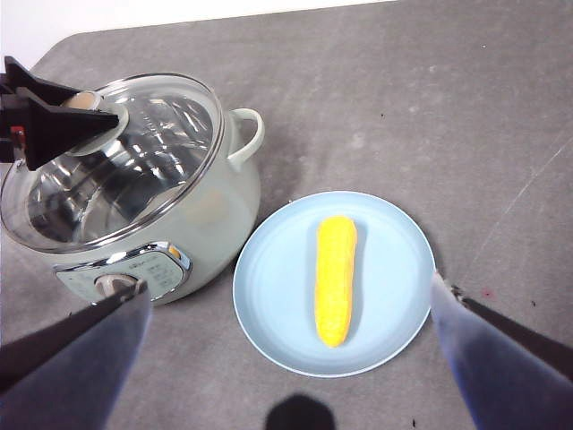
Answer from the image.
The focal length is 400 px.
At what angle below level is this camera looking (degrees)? 51
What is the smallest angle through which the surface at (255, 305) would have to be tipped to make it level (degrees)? 23
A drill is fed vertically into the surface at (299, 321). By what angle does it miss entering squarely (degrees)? 0
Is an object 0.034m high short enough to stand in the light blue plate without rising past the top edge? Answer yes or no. No
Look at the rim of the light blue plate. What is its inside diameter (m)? 0.191
